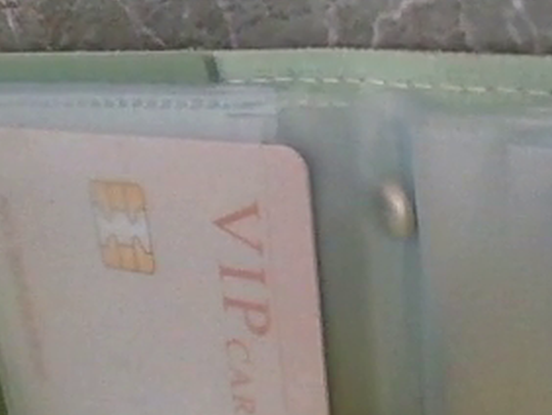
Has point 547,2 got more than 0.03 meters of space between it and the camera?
yes
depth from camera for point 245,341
9.7 centimeters
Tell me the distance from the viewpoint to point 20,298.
12.0 centimeters
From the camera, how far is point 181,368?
10.5 centimeters
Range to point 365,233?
8.5 centimeters
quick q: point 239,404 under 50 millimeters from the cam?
no
